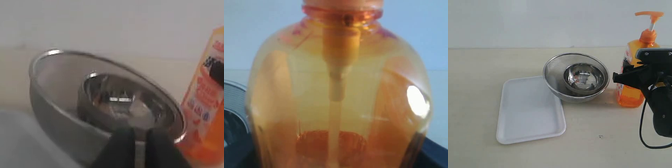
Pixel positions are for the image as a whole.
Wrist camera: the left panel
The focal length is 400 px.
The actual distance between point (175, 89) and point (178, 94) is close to 2.0 centimetres.
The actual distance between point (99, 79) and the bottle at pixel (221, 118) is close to 18.3 centimetres.
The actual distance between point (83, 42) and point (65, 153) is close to 37.2 centimetres.
